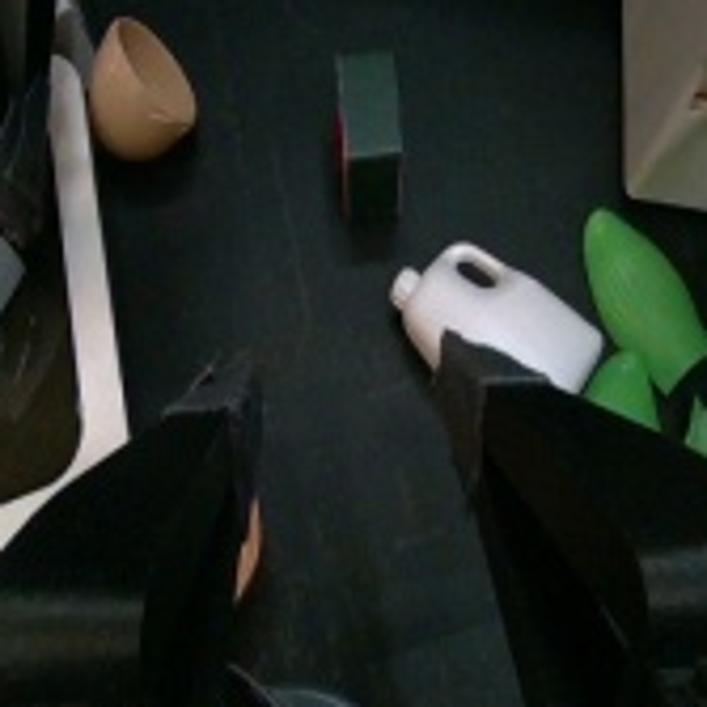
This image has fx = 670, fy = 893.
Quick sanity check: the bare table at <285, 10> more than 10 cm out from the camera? Yes
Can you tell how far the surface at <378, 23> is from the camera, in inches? 10.8 in
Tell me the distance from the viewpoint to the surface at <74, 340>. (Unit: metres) 0.215 m
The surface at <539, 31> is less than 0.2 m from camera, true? No
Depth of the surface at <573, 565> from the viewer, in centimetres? 9.1 cm
